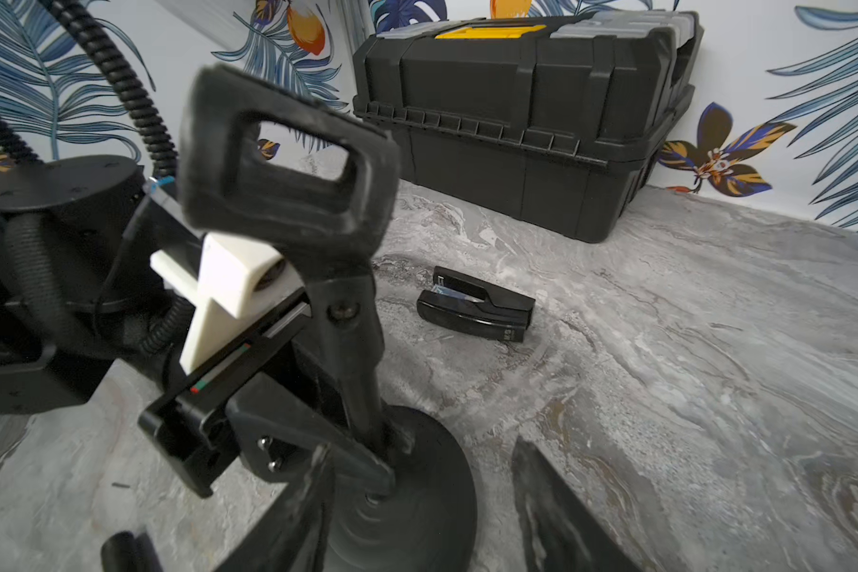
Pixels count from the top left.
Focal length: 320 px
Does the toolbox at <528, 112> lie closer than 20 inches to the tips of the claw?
Yes.
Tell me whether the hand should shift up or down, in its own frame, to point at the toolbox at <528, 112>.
Up.
